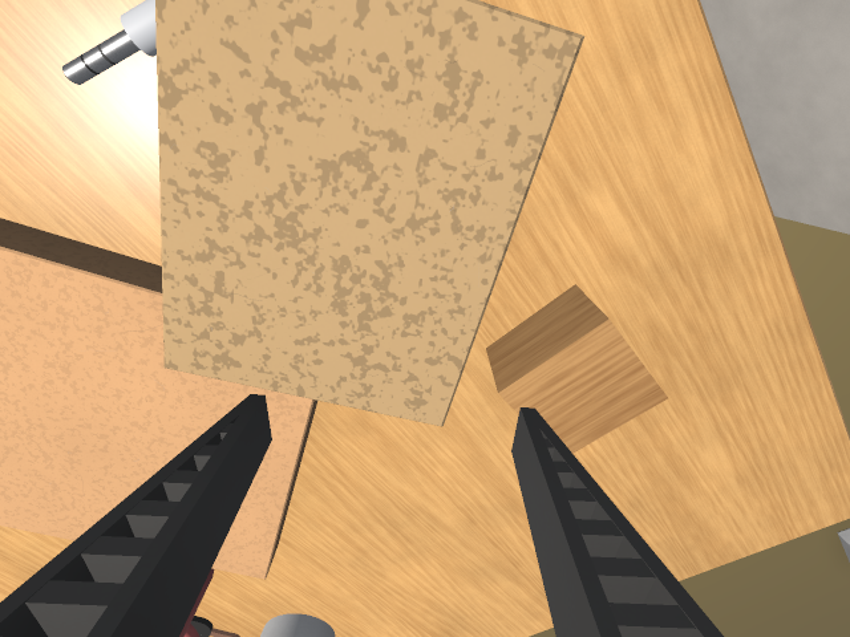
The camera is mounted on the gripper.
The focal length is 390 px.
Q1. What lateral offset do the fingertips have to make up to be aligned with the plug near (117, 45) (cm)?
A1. Just about 9.4cm to the left.

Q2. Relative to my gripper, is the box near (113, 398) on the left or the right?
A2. Easy: left.

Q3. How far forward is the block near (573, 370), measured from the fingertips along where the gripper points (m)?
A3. Something like 0.039m.

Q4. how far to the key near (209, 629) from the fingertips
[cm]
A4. roughly 30.5cm

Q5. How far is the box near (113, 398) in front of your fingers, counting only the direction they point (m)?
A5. The box near (113, 398): 0.051m.

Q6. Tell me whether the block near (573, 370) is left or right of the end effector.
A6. Hmm, right.

